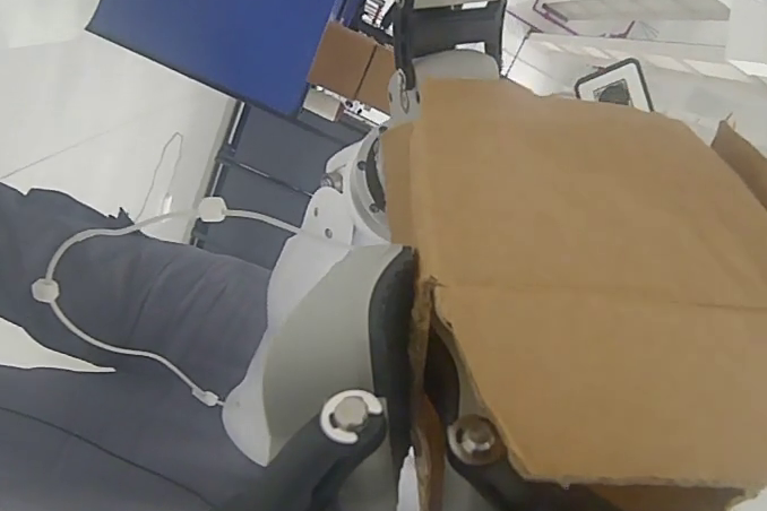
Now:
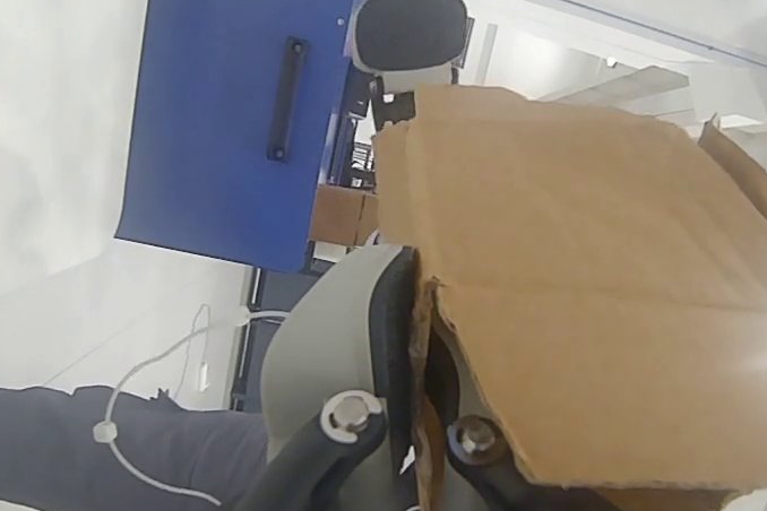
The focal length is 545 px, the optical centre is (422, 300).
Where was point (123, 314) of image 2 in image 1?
[89, 124]
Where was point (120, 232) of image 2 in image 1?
[94, 24]
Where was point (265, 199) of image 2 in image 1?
[267, 22]
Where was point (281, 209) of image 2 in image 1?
[283, 39]
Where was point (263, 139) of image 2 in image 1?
out of view
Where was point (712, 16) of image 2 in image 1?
out of view
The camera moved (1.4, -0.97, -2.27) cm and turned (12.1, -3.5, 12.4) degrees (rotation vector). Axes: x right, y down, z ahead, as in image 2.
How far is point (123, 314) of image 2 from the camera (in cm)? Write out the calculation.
In image 1: (89, 124)
Lens distortion: too large to triangulate
Estimated depth ≈ 218.5 cm
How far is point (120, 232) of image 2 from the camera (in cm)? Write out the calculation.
In image 1: (94, 24)
Lens distortion: too large to triangulate
Estimated depth ≈ 59.6 cm
